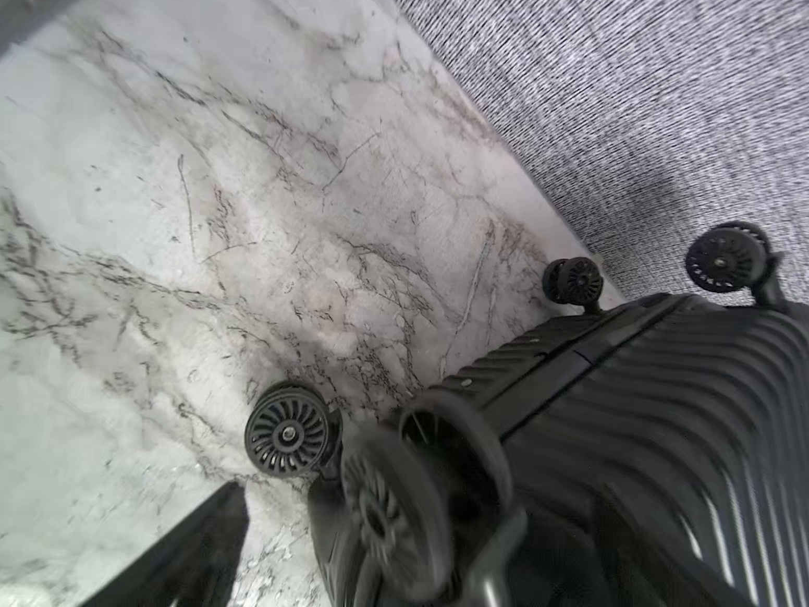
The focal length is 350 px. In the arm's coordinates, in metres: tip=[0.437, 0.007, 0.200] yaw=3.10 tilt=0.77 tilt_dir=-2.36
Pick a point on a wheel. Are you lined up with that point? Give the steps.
Wheel: pixel (395, 499)
Going straight down, the gripper lands at: (363, 463)
Error right in the picture ≈ 0.004 m
Error up in the picture ≈ -0.008 m
Picture right, in the arm's axes = (cos(yaw), sin(yaw)) = (cos(3.10), sin(3.10)) = (-0.999, 0.042)
Picture up, in the arm's axes = (-sin(yaw), cos(yaw)) = (-0.042, -0.999)
Move = error right × picture right + error up × picture up = 0.004 × (-0.999, 0.042) + (-0.008) × (-0.042, -0.999) = (-0.004, 0.008) m
New position = tip + move = (0.437, 0.007) + (-0.004, 0.008) = (0.433, 0.015) m
Length of the move = √((-0.004)² + 0.008²) = 0.009 m
Lined up (within 0.02 m)? 0.009 < 0.02, so yes
